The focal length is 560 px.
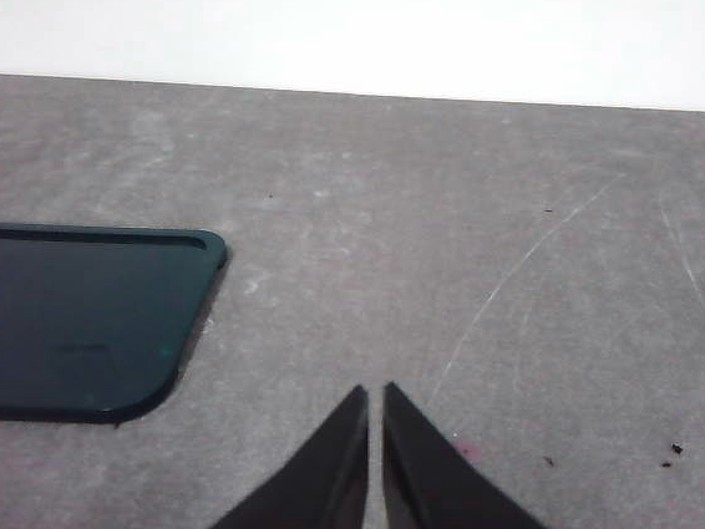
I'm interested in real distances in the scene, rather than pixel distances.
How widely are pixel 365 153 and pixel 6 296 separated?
32.1cm

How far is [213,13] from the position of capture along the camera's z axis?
25.62 inches

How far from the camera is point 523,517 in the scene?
2.86 inches

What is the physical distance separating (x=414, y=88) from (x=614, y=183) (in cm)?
28.0

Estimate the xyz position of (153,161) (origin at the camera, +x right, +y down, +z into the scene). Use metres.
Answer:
(-0.174, -0.091, 0.503)

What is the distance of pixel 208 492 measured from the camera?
23.3 cm

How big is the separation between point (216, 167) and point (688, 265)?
15.02 inches

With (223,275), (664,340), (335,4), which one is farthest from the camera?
(335,4)

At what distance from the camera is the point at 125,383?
27.6cm

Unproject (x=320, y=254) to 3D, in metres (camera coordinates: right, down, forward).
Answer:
(-0.022, -0.007, 0.386)

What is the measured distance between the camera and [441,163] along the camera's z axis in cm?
52.5

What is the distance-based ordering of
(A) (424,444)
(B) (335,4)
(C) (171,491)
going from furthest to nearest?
(B) (335,4) → (C) (171,491) → (A) (424,444)

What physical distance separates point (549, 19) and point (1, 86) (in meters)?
0.63

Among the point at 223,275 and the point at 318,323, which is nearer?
the point at 318,323

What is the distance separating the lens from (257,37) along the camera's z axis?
0.66 metres

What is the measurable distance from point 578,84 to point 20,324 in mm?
625

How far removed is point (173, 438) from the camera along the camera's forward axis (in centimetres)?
25.5

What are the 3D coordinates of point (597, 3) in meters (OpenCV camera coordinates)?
(0.272, -0.291, 0.620)

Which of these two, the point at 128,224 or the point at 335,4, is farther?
the point at 335,4

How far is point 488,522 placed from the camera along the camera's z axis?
0.07 meters

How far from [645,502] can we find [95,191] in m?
0.42

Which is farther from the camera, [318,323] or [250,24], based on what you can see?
[250,24]

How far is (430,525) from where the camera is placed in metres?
0.07
